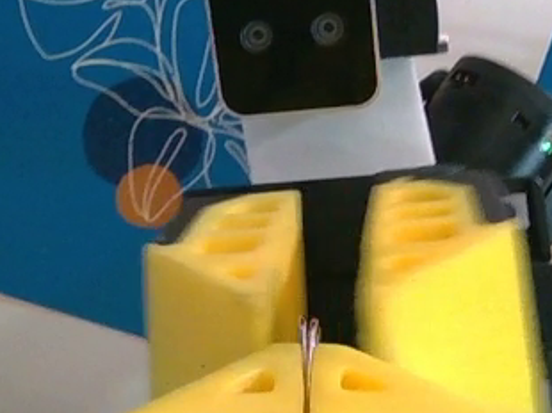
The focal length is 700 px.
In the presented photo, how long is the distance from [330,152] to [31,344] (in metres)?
0.582

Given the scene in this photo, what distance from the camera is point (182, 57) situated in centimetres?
63.9

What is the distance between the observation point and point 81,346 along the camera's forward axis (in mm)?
695

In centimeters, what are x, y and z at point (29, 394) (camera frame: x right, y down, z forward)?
(-23.6, 17.8, 70.3)

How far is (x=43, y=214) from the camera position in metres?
0.667

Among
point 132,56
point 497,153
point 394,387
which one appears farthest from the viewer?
point 132,56

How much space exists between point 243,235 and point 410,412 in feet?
0.214

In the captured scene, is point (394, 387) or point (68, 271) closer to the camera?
point (394, 387)

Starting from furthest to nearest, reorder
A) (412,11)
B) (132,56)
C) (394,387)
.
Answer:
(132,56) → (412,11) → (394,387)

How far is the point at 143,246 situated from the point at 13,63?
0.208 metres

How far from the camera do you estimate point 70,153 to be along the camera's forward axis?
0.655 metres

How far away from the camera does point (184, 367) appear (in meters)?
0.110

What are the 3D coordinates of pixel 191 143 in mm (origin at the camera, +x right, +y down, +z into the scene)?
(-79, -60, 656)

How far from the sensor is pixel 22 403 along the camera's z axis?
705 mm

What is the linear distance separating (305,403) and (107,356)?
65.3cm

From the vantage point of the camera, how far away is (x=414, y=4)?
168 millimetres

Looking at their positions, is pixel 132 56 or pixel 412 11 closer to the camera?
pixel 412 11

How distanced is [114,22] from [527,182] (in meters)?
0.480

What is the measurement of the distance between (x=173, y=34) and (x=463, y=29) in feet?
0.888

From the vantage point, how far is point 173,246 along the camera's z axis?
0.427 ft

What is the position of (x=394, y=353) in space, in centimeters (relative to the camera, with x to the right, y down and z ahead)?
(1.6, 1.9, 9.4)

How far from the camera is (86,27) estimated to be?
24.83 inches

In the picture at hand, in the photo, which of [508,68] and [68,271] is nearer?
[508,68]
